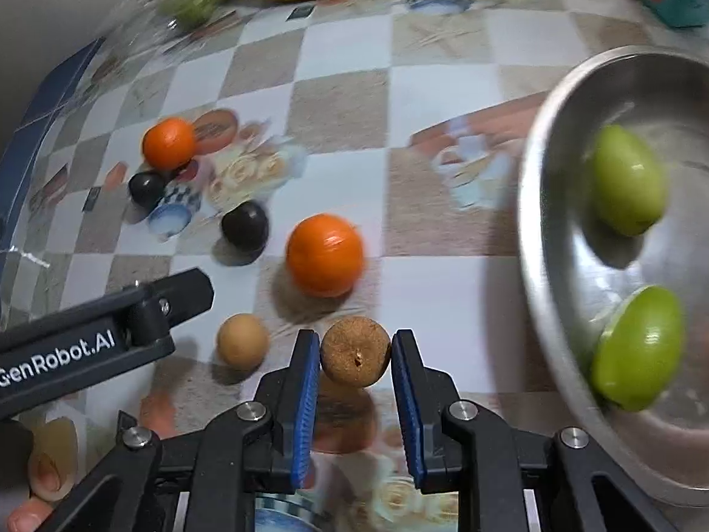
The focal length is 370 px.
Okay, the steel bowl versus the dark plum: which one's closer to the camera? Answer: the steel bowl
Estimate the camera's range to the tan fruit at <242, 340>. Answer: ~6.4 inches
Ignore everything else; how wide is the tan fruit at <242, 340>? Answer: ~1.0 inches
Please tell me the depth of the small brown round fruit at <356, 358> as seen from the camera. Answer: ~4.8 inches
